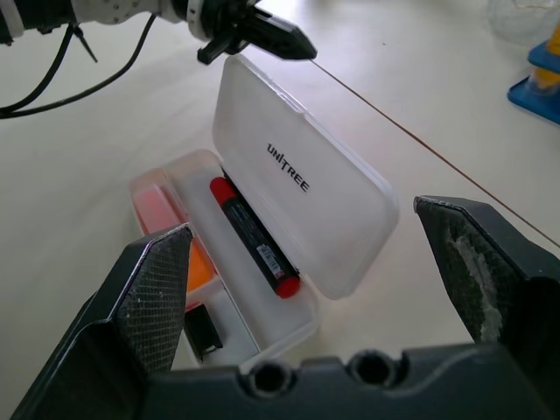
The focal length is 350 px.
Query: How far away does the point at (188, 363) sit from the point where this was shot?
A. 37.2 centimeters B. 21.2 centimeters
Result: B.
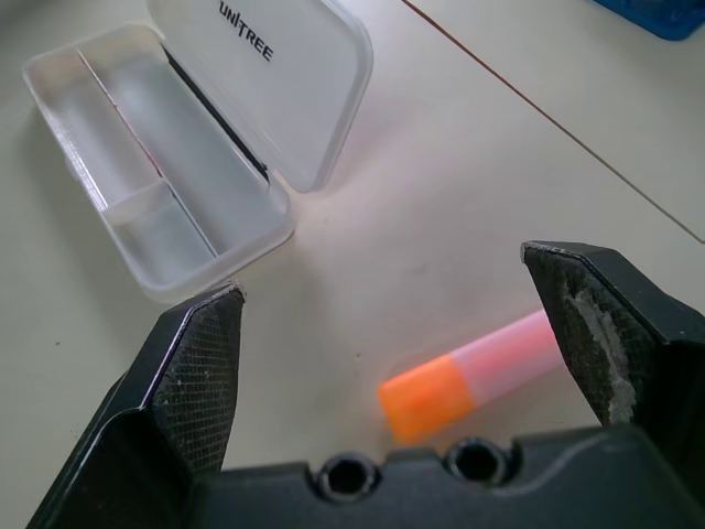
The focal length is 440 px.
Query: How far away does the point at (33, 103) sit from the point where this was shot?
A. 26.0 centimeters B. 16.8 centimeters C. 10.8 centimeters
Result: A.
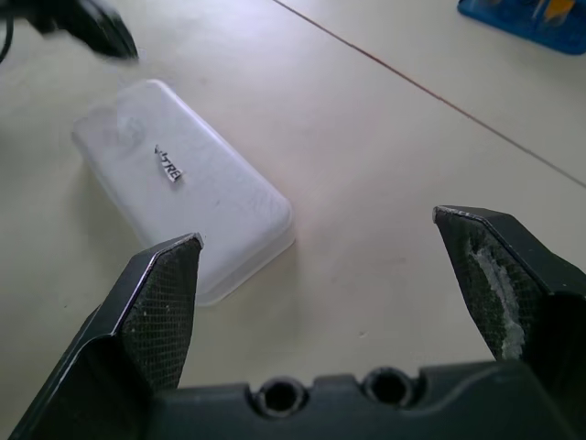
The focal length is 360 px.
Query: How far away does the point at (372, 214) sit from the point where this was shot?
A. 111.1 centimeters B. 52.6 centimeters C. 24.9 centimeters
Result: C.
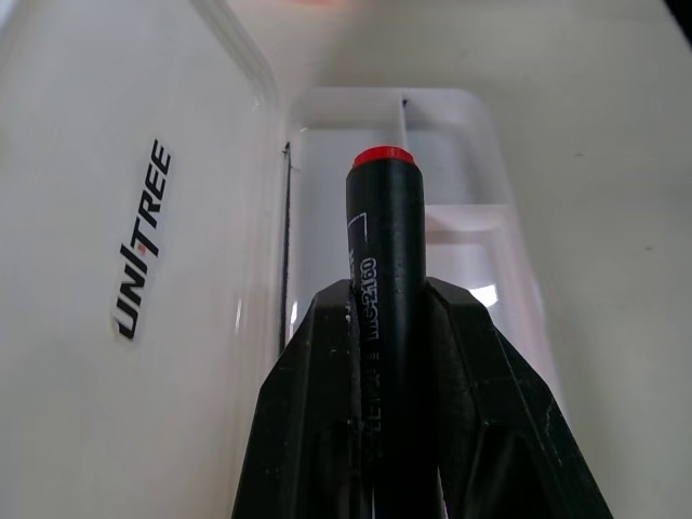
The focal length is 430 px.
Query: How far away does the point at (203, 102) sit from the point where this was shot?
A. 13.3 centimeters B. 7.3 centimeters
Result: A.
